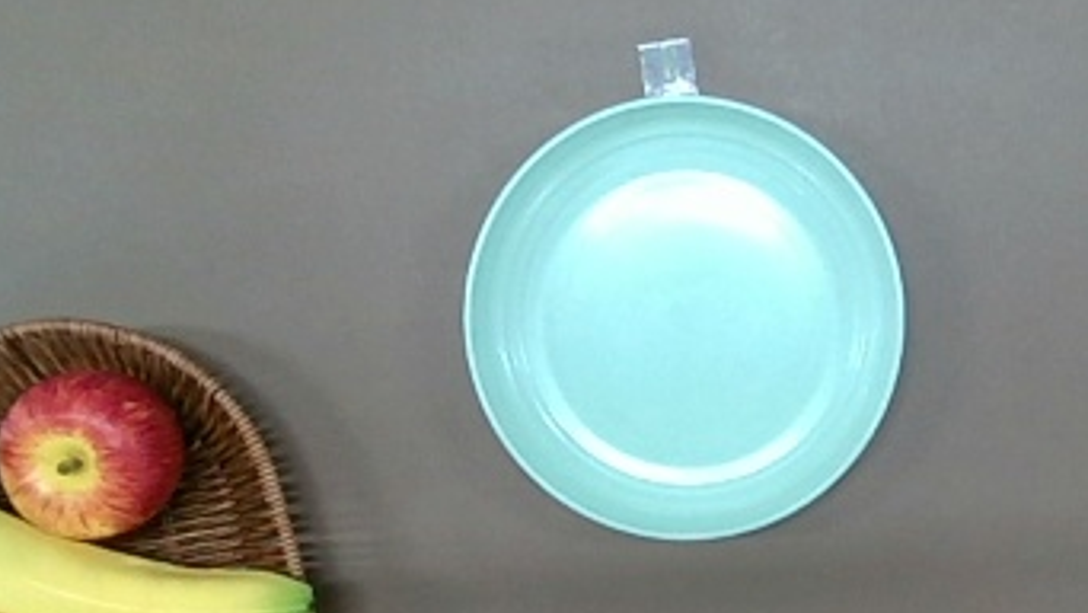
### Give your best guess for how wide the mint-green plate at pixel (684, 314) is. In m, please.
0.198 m

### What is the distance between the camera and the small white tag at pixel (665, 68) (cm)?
56.3 cm

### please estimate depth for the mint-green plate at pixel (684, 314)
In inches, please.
22.4 in

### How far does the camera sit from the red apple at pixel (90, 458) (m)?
0.533 m

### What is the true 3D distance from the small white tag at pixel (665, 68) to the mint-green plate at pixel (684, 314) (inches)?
4.4 in

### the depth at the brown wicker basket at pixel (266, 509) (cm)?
57.2 cm

